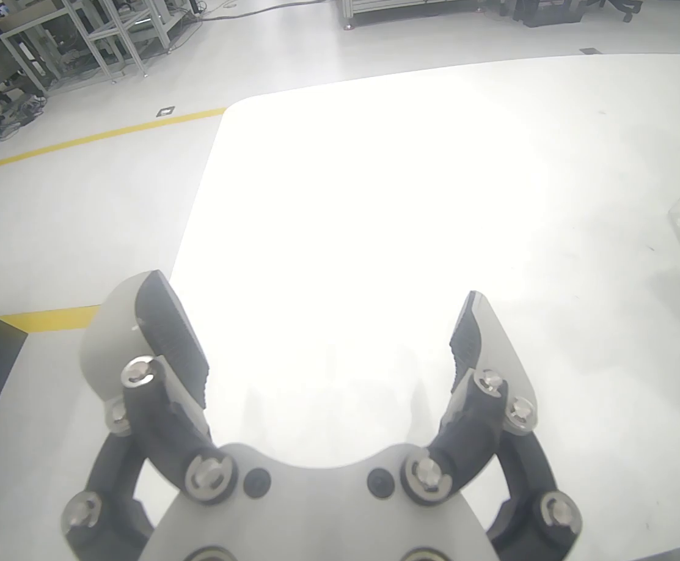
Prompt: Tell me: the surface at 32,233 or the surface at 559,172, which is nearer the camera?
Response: surface at 559,172

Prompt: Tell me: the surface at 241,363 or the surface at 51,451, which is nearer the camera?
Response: surface at 241,363

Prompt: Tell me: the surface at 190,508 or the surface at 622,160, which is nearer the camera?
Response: surface at 190,508

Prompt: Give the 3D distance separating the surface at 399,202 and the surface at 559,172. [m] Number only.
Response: 0.175

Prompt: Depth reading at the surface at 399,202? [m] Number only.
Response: 0.309

